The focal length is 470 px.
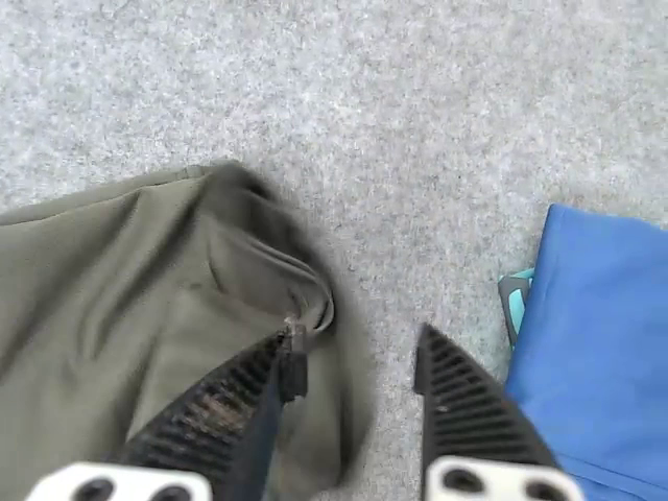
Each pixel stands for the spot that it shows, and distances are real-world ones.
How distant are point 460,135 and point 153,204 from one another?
0.182 meters

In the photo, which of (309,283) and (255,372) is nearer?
(255,372)

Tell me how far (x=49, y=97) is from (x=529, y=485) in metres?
0.240

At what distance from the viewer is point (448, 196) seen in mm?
281

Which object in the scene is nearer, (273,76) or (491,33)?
(273,76)

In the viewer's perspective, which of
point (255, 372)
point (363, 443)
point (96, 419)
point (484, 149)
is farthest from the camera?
point (484, 149)

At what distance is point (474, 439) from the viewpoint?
0.084 meters

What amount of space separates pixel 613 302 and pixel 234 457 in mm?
227

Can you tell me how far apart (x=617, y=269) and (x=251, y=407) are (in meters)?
0.225

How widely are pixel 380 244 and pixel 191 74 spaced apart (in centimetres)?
13.2

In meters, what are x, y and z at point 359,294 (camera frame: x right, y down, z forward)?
(0.020, 0.026, 0.255)

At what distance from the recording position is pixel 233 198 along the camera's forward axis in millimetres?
240

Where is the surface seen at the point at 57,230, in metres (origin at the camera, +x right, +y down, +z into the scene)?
(-0.119, -0.007, 0.214)

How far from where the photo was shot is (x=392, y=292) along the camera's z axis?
261 mm

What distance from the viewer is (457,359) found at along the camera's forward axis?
11.2cm

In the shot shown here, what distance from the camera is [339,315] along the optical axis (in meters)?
0.250

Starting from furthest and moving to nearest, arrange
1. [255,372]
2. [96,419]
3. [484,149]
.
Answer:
[484,149]
[96,419]
[255,372]

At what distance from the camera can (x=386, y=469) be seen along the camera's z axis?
9.74 inches

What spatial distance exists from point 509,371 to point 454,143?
0.440 ft

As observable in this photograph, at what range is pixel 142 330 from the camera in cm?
22.0

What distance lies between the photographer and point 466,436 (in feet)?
0.279

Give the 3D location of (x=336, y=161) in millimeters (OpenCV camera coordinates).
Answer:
(8, -47, 262)
